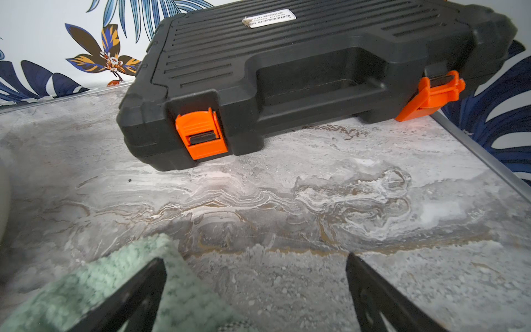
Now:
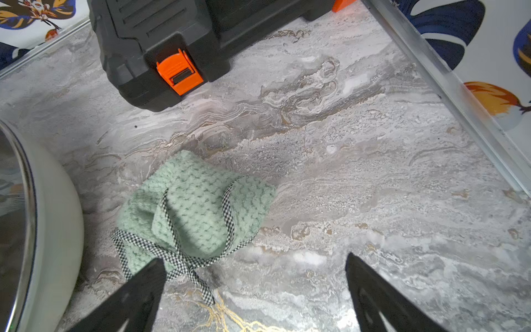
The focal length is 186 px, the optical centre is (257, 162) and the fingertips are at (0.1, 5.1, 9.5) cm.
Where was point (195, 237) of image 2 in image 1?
out of view
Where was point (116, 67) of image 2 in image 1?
[129, 106]
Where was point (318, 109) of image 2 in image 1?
[381, 233]
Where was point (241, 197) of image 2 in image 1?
out of view
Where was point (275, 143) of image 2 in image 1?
[306, 268]
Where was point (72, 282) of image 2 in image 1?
out of view
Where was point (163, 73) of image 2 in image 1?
[181, 128]
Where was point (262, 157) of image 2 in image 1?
[280, 286]
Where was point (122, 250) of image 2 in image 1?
out of view
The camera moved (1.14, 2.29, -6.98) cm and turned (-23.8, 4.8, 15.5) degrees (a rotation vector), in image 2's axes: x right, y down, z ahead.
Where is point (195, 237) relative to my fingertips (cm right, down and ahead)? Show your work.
In image 1: out of view, so can't triangulate
Estimated depth ≈ 19.1 cm
Right of the camera ≈ -6.3 cm
Down from the camera ≈ 7.2 cm
From the fingertips = (right, down, depth) - fingertips = (-6.3, 7.2, 19.1) - (0.1, 5.1, 9.5) = (-6.4, 2.1, 9.6) cm
Would closing now pinch that exact spot? no
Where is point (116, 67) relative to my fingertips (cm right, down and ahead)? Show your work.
In image 1: (129, 106)
Lens distortion: small
Corrected for the turn = (129, 106) rotated by (23.8, -4.8, -15.5) degrees = (47, 51)
Parallax in x = 47 - 116 = -69 px
Pixels from centre = 47 - 257 = -210 px
Depth = (focal length * move right - pixels from centre * move ahead) / parallax = (186 * 1.14 - (-210) * (-6.98)) / (-69) = (212.04 - 1465.8) / (-69) = -1253.76 / (-69) = 18.2 cm
Right of the camera ≈ -13.8 cm
Down from the camera ≈ -8.8 cm
From the fingertips = (right, down, depth) - fingertips = (-13.8, -8.8, 18.2) - (0.1, 5.1, 9.5) = (-13.9, -13.9, 8.7) cm
Would closing now pinch that exact spot? no
